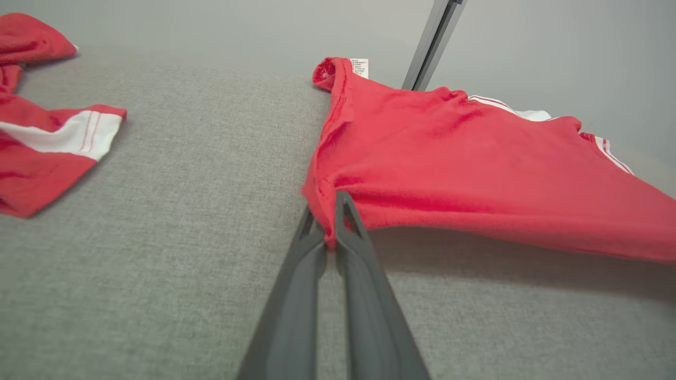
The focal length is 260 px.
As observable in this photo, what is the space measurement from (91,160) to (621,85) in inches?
41.53

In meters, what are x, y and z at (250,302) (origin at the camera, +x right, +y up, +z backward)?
(-0.040, -0.056, -0.119)

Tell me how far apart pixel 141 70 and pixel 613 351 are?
1.454ft

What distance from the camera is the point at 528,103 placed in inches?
26.92

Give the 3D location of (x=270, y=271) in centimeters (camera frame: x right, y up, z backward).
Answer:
(-3.3, -4.5, -13.0)

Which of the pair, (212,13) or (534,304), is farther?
(212,13)

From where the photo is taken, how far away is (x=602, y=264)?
17.6 centimetres

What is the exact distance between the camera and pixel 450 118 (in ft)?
0.828

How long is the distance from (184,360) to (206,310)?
0.019 metres

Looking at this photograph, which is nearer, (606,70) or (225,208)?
(225,208)

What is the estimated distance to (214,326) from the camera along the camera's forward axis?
0.110 meters

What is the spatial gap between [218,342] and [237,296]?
1.9cm

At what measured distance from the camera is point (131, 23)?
557mm

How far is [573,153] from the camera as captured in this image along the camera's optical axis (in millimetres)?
266

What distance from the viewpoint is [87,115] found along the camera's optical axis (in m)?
0.164

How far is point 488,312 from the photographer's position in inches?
5.38

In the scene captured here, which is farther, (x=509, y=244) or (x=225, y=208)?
(x=509, y=244)
